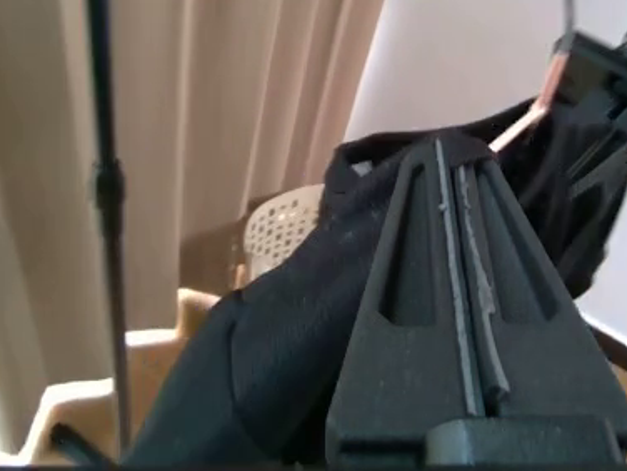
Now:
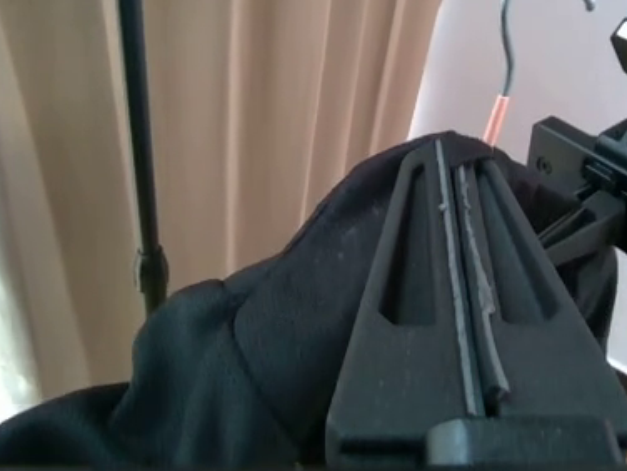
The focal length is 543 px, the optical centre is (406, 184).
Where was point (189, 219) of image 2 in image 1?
[138, 139]
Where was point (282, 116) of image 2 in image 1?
[240, 34]
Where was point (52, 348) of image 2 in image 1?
out of view
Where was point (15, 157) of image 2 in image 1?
out of view
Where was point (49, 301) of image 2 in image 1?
out of view
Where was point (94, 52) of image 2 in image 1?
out of view
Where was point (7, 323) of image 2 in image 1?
out of view
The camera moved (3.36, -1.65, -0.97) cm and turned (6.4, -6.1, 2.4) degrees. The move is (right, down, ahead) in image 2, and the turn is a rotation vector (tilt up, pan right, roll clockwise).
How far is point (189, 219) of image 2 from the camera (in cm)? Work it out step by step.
Match in image 1: (138, 139)
Lens distortion: small
Corrected for the turn = (138, 139) rotated by (-6.4, 6.1, -2.4) degrees = (207, 210)
Disparity in x = 207 - 189 = 18 px
Pixels from centre = 207 - 406 = -199 px
Depth = (focal length × move right - pixels from centre × move ahead) / disparity = (543 × 3.36 - (-199) × (-0.97)) / 18 = (1824.48 - 193.03) / 18 = 1631.45 / 18 = 90.6 cm
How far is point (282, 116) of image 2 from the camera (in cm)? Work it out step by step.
Match in image 1: (240, 34)
Lens distortion: small
Corrected for the turn = (240, 34) rotated by (-6.4, 6.1, -2.4) degrees = (300, 106)
Disparity in x = 300 - 282 = 18 px
Pixels from centre = 300 - 406 = -106 px
Depth = (focal length × move right - pixels from centre × move ahead) / disparity = (543 × 3.36 - (-106) × (-0.97)) / 18 = (1824.48 - 102.82) / 18 = 1721.66 / 18 = 95.6 cm
